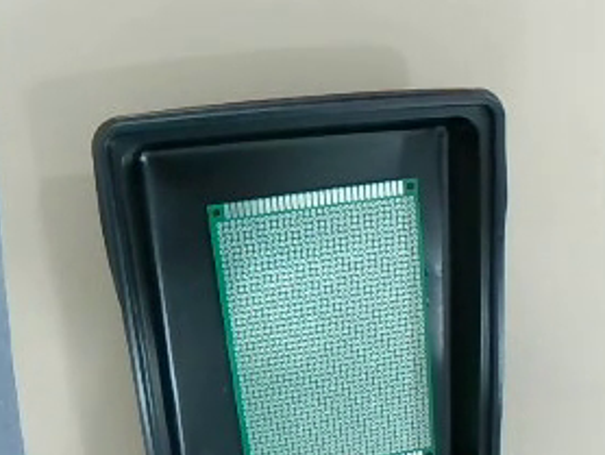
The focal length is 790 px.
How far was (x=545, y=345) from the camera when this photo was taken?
0.32 meters

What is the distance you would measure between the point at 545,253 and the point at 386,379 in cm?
8.4

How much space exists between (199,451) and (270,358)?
0.158ft

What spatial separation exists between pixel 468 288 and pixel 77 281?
146 millimetres

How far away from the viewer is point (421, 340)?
30.5 centimetres

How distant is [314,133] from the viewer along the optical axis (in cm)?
27.3

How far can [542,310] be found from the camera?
316 millimetres

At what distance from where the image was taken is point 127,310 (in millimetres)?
253

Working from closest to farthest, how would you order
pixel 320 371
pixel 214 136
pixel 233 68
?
pixel 214 136, pixel 233 68, pixel 320 371

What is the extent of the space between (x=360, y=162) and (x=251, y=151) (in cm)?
4.0

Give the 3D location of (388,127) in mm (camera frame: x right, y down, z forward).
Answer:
(31, -36, 277)

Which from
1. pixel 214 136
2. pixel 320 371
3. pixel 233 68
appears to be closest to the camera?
pixel 214 136

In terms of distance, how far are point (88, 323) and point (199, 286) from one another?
45 millimetres

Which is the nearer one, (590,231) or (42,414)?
(42,414)

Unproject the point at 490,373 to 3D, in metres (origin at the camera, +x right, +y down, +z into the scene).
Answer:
(0.070, 0.052, 0.279)

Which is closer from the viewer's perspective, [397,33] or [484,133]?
[484,133]

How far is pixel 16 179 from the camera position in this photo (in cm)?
27.3

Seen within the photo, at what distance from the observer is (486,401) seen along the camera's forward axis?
0.924 feet

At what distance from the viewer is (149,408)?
0.855 feet

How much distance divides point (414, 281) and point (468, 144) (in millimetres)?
60

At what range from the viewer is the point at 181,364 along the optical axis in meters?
0.29

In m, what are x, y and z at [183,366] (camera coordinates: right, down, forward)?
(-0.045, 0.053, 0.292)

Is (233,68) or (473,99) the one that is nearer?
(473,99)
